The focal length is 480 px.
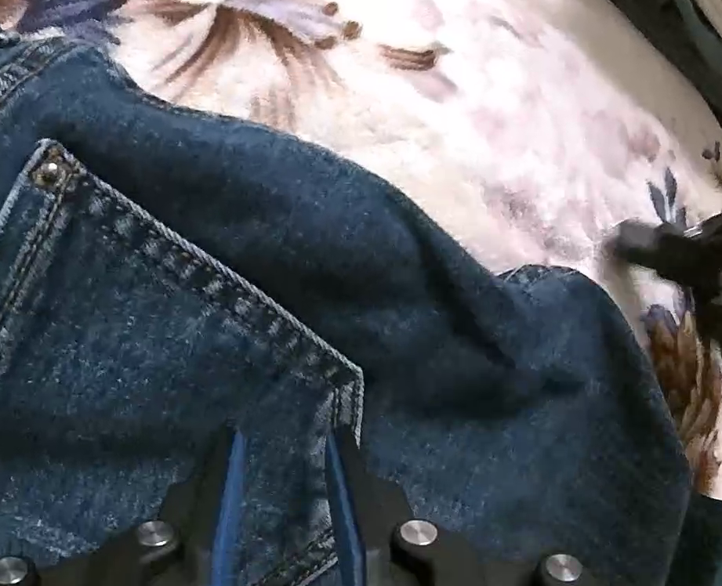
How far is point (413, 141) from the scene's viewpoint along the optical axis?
0.178m

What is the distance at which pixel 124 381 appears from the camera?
106 millimetres

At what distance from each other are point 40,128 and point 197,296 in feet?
0.197

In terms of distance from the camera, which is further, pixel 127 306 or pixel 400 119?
pixel 400 119

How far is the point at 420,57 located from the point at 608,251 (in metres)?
0.128

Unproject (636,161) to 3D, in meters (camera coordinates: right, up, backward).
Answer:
(0.164, 0.076, -0.241)

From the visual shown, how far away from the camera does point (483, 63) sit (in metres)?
0.199

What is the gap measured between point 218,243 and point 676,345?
259mm

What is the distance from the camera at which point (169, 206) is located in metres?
0.109

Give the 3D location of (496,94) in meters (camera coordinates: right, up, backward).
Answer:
(0.064, 0.089, -0.199)

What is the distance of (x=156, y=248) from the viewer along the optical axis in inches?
4.31

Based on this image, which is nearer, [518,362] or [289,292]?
[289,292]

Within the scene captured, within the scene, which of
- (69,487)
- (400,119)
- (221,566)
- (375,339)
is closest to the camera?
(221,566)

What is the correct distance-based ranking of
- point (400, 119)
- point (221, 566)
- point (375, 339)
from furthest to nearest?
1. point (400, 119)
2. point (375, 339)
3. point (221, 566)

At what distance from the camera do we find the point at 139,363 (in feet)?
0.354

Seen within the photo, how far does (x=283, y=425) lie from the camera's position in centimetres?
12.3

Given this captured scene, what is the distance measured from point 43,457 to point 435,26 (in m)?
0.221

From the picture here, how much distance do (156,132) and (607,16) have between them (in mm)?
309

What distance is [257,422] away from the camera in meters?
0.120

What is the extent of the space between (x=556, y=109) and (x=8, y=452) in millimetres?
261

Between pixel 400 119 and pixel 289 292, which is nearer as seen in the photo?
pixel 289 292

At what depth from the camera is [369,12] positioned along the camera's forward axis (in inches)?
7.06

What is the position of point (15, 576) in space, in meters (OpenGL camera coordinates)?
(-0.053, -0.046, -0.052)
